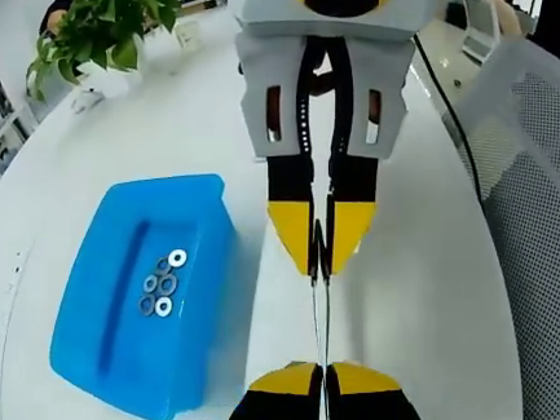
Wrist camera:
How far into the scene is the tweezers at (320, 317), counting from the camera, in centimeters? 17.3 cm.
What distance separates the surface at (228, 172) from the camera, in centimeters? 27.7 cm.
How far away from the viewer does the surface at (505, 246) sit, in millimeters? 218 mm.
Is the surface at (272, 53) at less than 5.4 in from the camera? Yes.
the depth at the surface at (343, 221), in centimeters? 13.1 cm.
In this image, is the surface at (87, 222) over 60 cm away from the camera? No.
